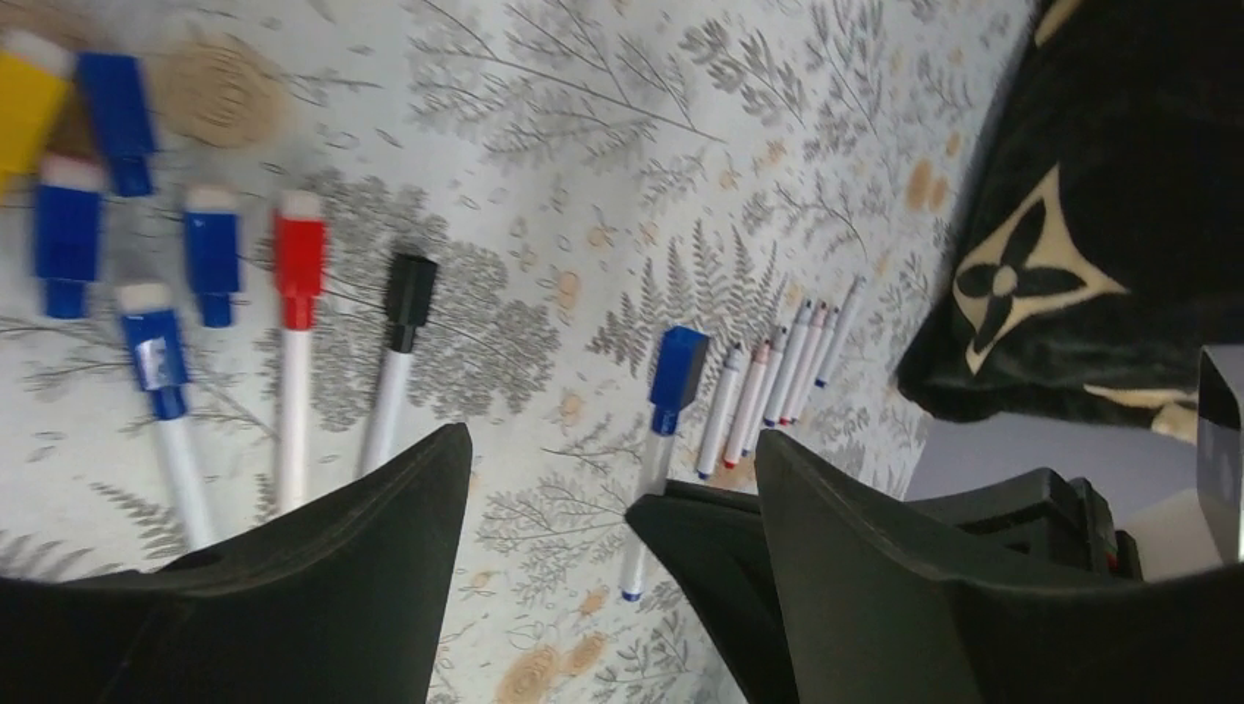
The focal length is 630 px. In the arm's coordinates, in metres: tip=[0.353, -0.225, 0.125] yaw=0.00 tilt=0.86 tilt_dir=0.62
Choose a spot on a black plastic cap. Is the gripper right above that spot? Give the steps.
Black plastic cap: pixel (412, 270)
Where the gripper would land: (410, 322)
Error right in the image ≈ 0.004 m
Error up in the image ≈ 0.017 m
Image right, in the arm's axes = (cos(yaw), sin(yaw)) = (cos(0.00), sin(0.00)) = (1.000, 0.000)
Image up, in the arm's axes = (-sin(yaw), cos(yaw)) = (0.000, 1.000)
Move = error right × image right + error up × image up = 0.004 × (1.000, 0.000) + 0.017 × (0.000, 1.000) = (0.004, 0.017) m
Goal = tip + move = (0.353, -0.225) + (0.004, 0.017) = (0.357, -0.208) m
Distance to move = √(0.004² + 0.017²) = 0.017 m
Lined up (within 0.02 m)? 0.017 < 0.02, so yes
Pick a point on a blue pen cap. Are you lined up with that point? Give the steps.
Blue pen cap: pixel (684, 343)
Where the gripper would land: (410, 322)
Error right in the image ≈ 0.043 m
Error up in the image ≈ 0.006 m, ignoring height (the point only appears below the landing spot because of the viewpoint)
Image right, in the arm's axes = (cos(yaw), sin(yaw)) = (cos(0.00), sin(0.00)) = (1.000, 0.000)
Image up, in the arm's axes = (-sin(yaw), cos(yaw)) = (0.000, 1.000)
Move = error right × image right + error up × image up = 0.043 × (1.000, 0.000) + 0.006 × (0.000, 1.000) = (0.043, 0.006) m
Goal = tip + move = (0.353, -0.225) + (0.043, 0.006) = (0.396, -0.219) m
Distance to move = √(0.043² + 0.006²) = 0.043 m
Lined up (within 0.02 m)? 0.043 ≥ 0.02, so no
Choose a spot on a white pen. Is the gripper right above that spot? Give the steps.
White pen: pixel (753, 382)
Where the gripper would land: (410, 322)
Error right in the image ≈ 0.217 m
Error up in the image ≈ -0.097 m
Image right, in the arm's axes = (cos(yaw), sin(yaw)) = (cos(0.00), sin(0.00)) = (1.000, 0.000)
Image up, in the arm's axes = (-sin(yaw), cos(yaw)) = (0.000, 1.000)
Move = error right × image right + error up × image up = 0.217 × (1.000, 0.000) + (-0.097) × (0.000, 1.000) = (0.217, -0.097) m
Goal = tip + move = (0.353, -0.225) + (0.217, -0.097) = (0.570, -0.322) m
Distance to move = √(0.217² + (-0.097)²) = 0.238 m
Lined up (within 0.02 m)? 0.238 ≥ 0.02, so no
